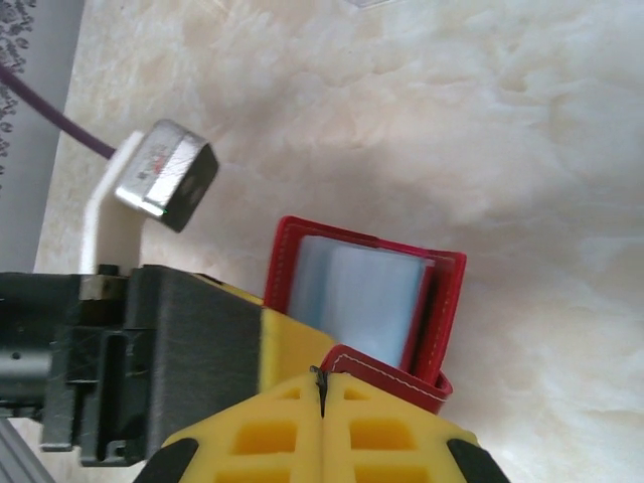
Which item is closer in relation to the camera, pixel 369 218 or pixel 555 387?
pixel 555 387

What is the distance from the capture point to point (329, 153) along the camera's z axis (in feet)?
0.794

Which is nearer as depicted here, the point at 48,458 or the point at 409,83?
the point at 409,83

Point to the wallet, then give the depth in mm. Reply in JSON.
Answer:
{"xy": [448, 303], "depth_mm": 164}

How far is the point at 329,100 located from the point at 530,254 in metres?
0.149

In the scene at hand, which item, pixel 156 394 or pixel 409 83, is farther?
pixel 409 83

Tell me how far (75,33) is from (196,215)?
473mm

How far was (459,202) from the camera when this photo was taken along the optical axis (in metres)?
0.190

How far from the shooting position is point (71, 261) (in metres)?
0.452

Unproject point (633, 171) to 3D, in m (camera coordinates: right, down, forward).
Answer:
(0.120, -0.029, 0.151)

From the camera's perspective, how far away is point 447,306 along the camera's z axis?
16.3 centimetres

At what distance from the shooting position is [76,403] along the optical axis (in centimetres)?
13.1

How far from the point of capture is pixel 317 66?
0.844 ft

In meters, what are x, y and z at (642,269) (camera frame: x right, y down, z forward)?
(0.119, 0.009, 0.146)

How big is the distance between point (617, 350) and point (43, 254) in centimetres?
59.5

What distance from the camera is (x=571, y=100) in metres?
0.167

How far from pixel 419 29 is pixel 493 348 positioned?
0.170m

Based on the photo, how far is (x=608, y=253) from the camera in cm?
15.3

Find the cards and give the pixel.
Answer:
[357,292]
